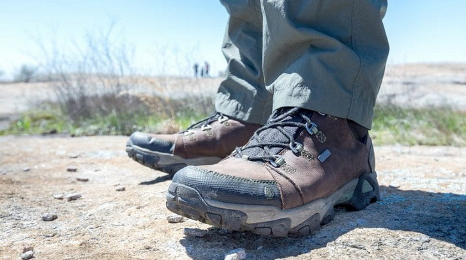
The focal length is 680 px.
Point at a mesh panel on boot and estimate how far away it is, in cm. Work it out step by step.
Pixel: (229, 186)
Endpoints: (174, 176), (280, 199)
Size in the image = sqrt((280 - 174)^2 + (199 - 176)^2) = 108 px
True size: about 13.3 cm
Depth = focal length * true size / size in the image = 680 * 13.3 / 108 = 83.7 cm
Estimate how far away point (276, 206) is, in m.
0.84
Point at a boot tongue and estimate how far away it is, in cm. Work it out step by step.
Pixel: (276, 132)
Endpoints: (235, 156), (304, 109)
Size in the image = sqrt((304 - 235)^2 + (156 - 109)^2) = 83 px
True size: about 11.1 cm
Depth = focal length * true size / size in the image = 680 * 11.1 / 83 = 90.9 cm
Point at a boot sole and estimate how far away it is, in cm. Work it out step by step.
Pixel: (273, 214)
Endpoints: (172, 211), (378, 199)
Size in the image = sqrt((378 - 172)^2 + (211 - 199)^2) = 206 px
True size: about 25.5 cm
Depth = focal length * true size / size in the image = 680 * 25.5 / 206 = 84.2 cm
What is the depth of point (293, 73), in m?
0.92
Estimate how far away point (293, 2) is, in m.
0.91
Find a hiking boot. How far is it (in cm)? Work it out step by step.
Pixel: (283, 177)
Endpoints: (168, 207), (373, 154)
Size in the image = sqrt((373 - 168)^2 + (207 - 154)^2) = 212 px
True size: about 27.4 cm
Depth = focal length * true size / size in the image = 680 * 27.4 / 212 = 87.9 cm
